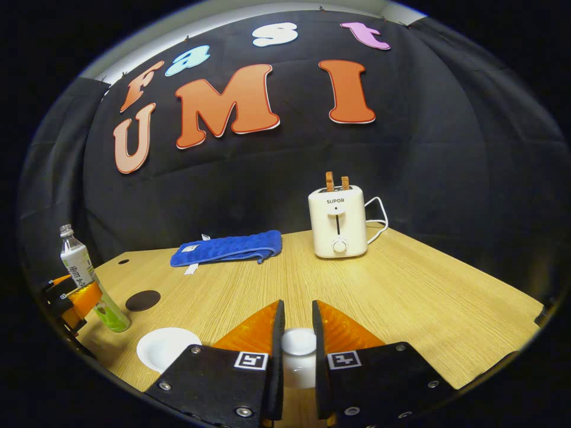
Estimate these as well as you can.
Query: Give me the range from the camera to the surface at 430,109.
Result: About 47.1 centimetres from the camera.
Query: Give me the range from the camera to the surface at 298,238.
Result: About 65.9 centimetres from the camera.
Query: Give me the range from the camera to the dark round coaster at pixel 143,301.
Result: About 30.1 centimetres from the camera.
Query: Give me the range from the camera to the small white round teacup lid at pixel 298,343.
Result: About 9.3 centimetres from the camera.
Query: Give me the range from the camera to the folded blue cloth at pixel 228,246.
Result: About 57.0 centimetres from the camera.
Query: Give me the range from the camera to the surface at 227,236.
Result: About 72.1 centimetres from the camera.
